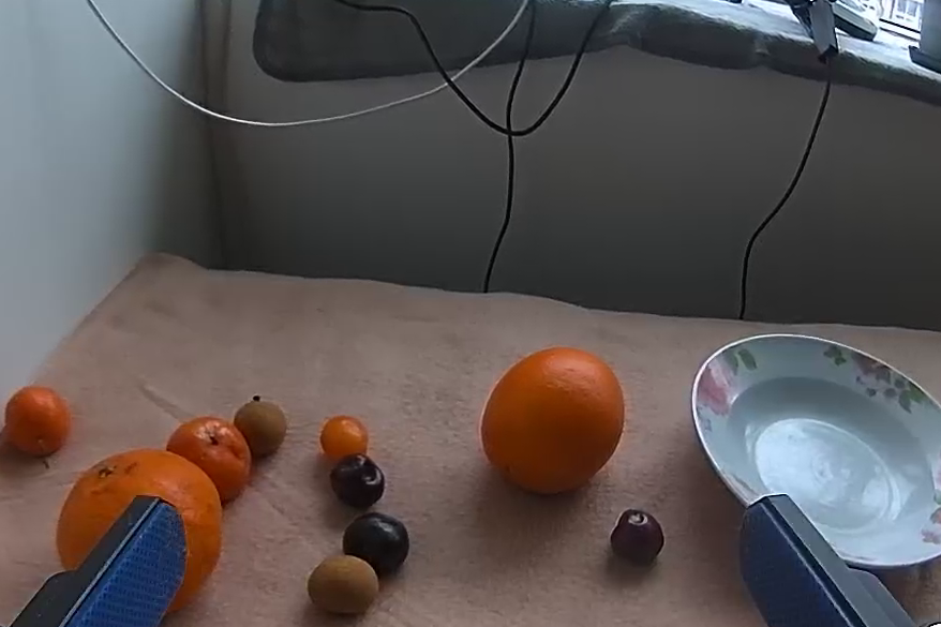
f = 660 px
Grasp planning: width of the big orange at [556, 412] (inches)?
About 2.7 in.
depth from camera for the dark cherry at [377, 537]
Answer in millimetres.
About 265 mm.
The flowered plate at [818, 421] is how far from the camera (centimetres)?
About 35.1 cm.
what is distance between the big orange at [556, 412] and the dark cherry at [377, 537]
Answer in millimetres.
About 94 mm.
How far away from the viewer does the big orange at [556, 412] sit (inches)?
About 11.2 in.
